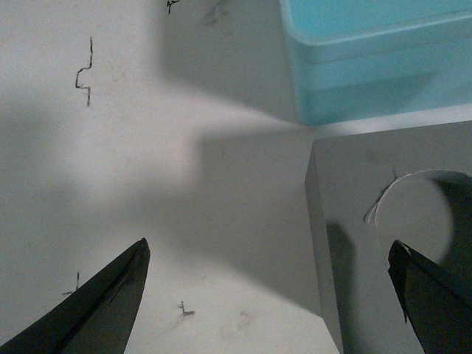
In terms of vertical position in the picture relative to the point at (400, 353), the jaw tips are further up.
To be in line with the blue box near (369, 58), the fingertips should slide 5.3 cm right.
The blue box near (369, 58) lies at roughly 13.3 cm from the camera.
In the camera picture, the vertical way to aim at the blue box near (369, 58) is up.
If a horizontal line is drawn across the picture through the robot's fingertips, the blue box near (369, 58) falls above it.
